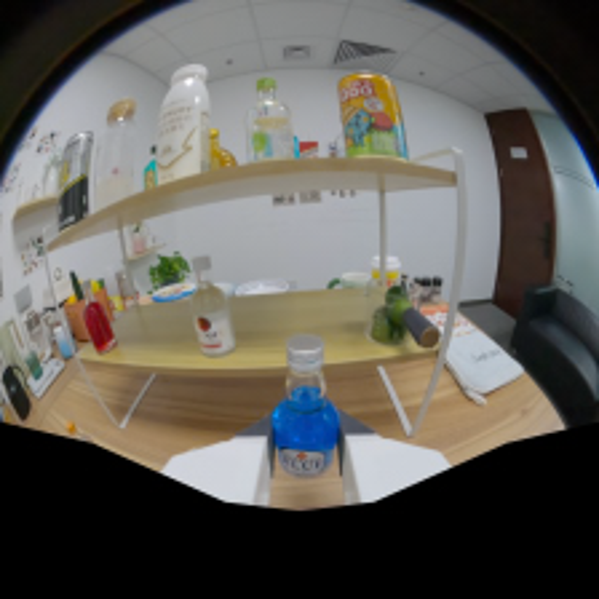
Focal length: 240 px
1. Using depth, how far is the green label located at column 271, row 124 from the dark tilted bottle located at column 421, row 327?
196 millimetres
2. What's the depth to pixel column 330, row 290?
385 millimetres
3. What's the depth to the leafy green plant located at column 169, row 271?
1303 millimetres
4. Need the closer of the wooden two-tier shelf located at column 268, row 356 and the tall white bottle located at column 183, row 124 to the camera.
The tall white bottle
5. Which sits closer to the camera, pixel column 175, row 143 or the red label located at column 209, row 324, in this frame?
Pixel column 175, row 143
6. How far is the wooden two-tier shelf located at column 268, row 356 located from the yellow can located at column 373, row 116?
234 millimetres
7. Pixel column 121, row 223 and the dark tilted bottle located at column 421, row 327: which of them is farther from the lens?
Pixel column 121, row 223
